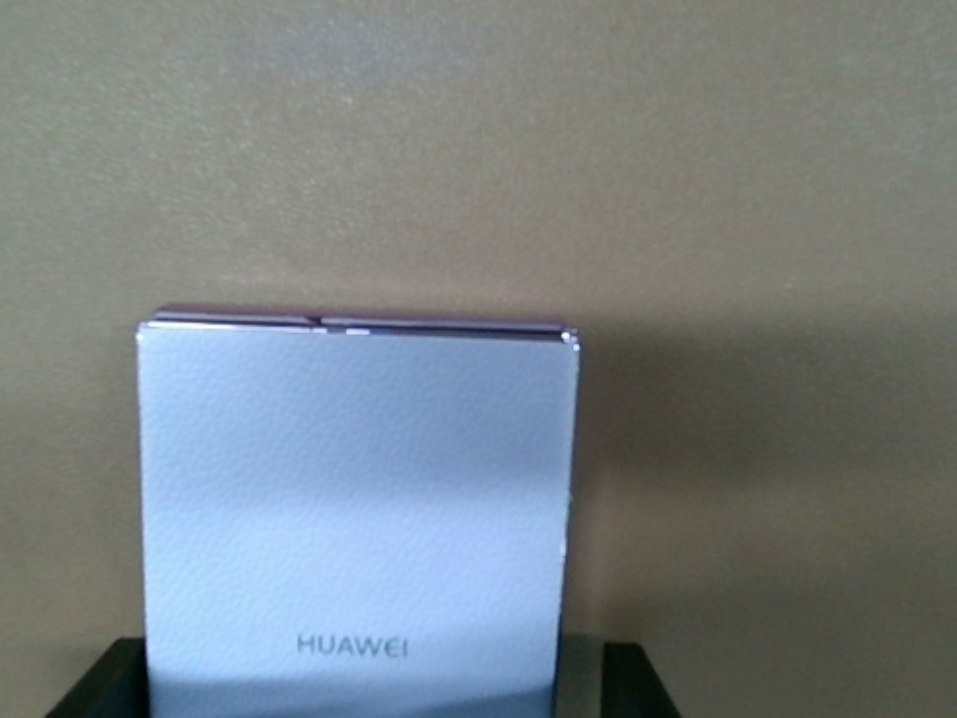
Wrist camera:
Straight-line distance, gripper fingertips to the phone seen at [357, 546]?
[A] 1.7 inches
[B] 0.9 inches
A
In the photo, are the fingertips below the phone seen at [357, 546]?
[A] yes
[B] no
A
